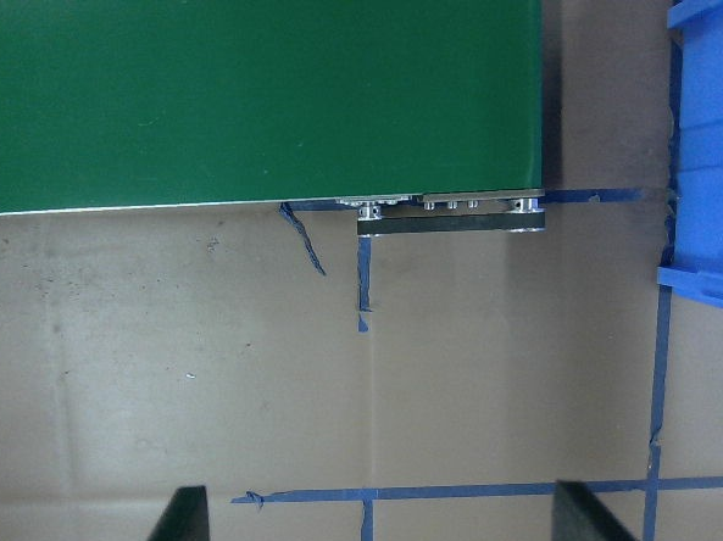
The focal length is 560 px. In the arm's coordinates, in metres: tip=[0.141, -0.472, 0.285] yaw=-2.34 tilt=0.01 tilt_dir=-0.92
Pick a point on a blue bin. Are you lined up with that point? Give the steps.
Blue bin: at (694, 273)
Where the gripper would land: (351, 335)
Gap right in the image ~ 0.237 m
Gap up in the image ~ 0.048 m
Image right, in the arm's axes = (cos(yaw), sin(yaw)) = (cos(-2.34), sin(-2.34)) = (-0.696, -0.718)
Image up, in the arm's axes = (-sin(yaw), cos(yaw)) = (0.718, -0.696)
Move = gap right * image right + gap up * image up = 0.237 * (-0.696, -0.718) + 0.048 * (0.718, -0.696) = (-0.130, -0.204) m
New position = tip + move = (0.141, -0.472) + (-0.130, -0.204) = (0.011, -0.676) m
Distance to move = sqrt((-0.130)**2 + (-0.204)**2) = 0.242 m
Lined up (within 0.02 m)? 0.242 >= 0.02, so no
